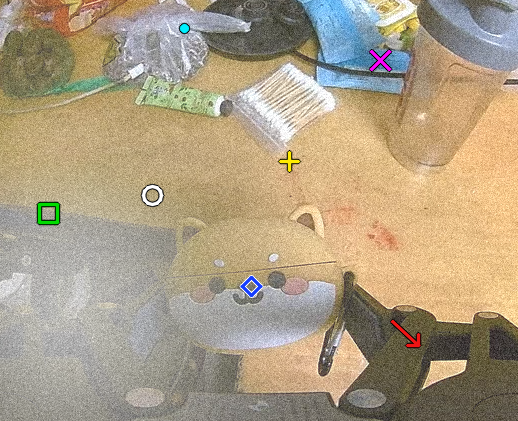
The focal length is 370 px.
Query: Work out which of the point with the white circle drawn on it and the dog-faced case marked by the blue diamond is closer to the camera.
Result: dog-faced case marked by the blue diamond
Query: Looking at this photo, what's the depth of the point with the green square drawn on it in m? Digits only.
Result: 0.244
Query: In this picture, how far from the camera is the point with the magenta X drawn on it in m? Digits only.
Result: 0.398
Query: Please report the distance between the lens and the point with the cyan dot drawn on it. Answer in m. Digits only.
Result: 0.400
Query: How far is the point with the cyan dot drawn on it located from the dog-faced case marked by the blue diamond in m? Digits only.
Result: 0.384
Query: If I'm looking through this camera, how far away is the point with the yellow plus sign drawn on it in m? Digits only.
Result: 0.355
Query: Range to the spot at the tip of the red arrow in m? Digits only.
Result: 0.074
